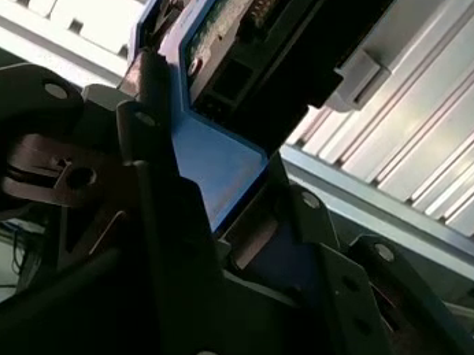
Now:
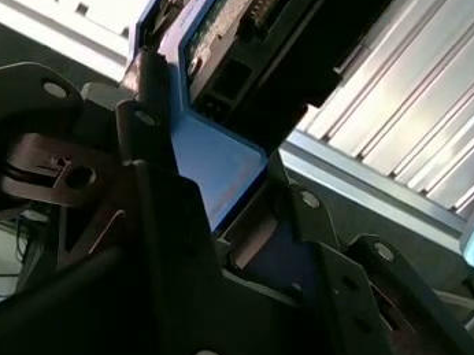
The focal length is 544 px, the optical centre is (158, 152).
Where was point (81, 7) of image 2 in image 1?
[75, 24]
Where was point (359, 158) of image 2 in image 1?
[374, 183]
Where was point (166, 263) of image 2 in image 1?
on the gripper
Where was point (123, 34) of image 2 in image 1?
[120, 53]
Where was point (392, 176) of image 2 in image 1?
[409, 202]
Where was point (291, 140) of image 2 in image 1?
[301, 165]
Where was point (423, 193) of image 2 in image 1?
[442, 220]
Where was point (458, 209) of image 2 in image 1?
out of view
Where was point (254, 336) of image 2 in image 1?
on the gripper
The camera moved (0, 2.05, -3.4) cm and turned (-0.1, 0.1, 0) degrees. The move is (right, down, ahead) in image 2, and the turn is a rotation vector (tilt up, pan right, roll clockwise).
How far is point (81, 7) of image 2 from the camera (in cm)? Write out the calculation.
In image 1: (75, 24)
Lens distortion: small
Corrected for the turn = (75, 24) rotated by (0.1, -0.1, 0) degrees = (74, 23)
Parallax in y = 23 - 7 = 16 px
Pixels from centre = 23 - 152 = -129 px
Depth = (focal length · move down - pixels from centre · move ahead) / parallax = (544 · 2.05 - (-129) · (-3.4)) / 16 = (1115.2 - 438.6) / 16 = 676.6 / 16 = 42.3 cm
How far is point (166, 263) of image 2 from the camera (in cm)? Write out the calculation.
In image 1: it moves with the camera, so can't triangulate
Depth by eye ≈ 7.8 cm
